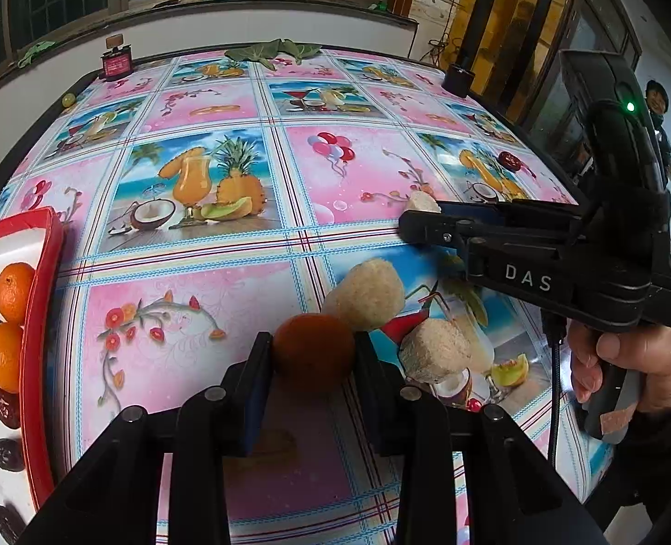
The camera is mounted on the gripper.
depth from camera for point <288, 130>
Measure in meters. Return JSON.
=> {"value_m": 0.239}
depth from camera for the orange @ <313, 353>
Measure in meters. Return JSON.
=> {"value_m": 0.103}
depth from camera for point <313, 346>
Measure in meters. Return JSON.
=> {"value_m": 0.103}
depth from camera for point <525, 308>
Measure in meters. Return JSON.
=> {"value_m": 0.177}
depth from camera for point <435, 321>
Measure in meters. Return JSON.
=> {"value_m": 0.129}
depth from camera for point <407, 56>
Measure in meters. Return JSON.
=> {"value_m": 1.164}
